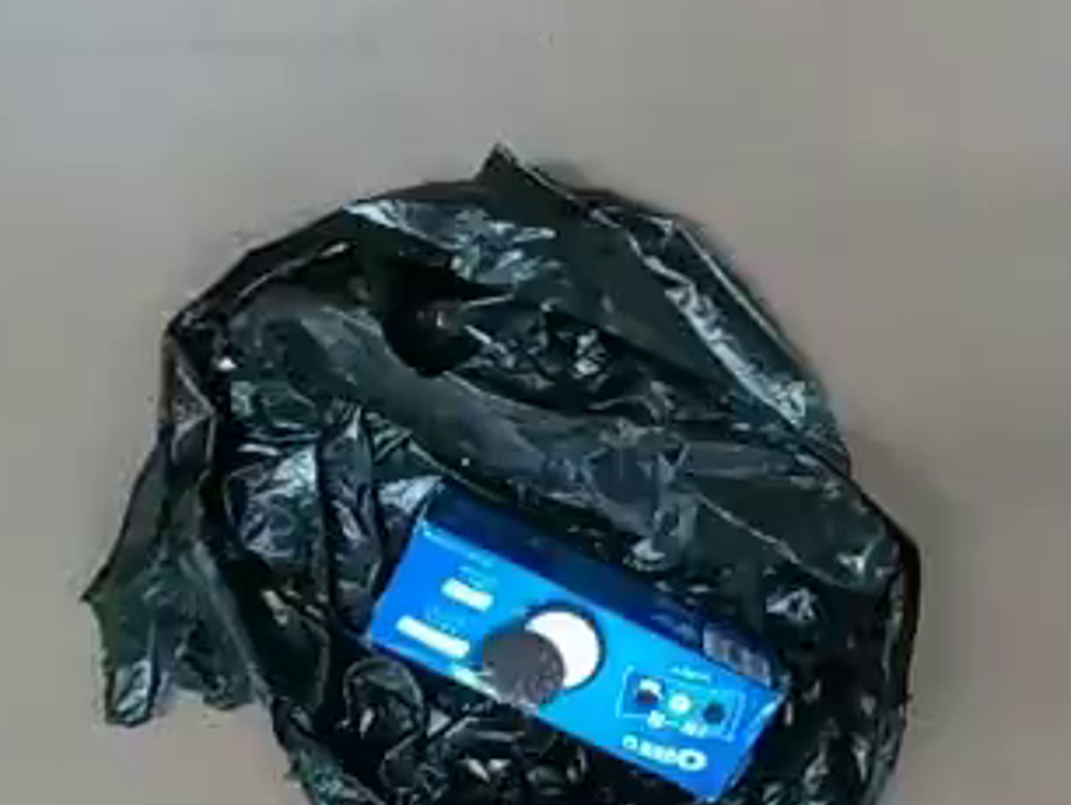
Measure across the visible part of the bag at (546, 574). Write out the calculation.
Real span ~ 36.9 cm
Edges: (178, 316), (872, 803)
Apparent span = sqrt((872 - 178)**2 + (803 - 316)**2) = 848 px
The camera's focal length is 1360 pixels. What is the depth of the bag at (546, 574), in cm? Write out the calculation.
Distance = focal length * real span / apparent span = 1360 * 36.9 / 848 = 59.2 cm
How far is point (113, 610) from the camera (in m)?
0.622
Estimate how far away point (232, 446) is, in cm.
59.6
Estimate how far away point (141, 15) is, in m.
0.558
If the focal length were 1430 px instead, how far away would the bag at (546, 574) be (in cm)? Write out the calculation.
Distance = focal length * real span / apparent span = 1430 * 36.9 / 848 = 62.2 cm
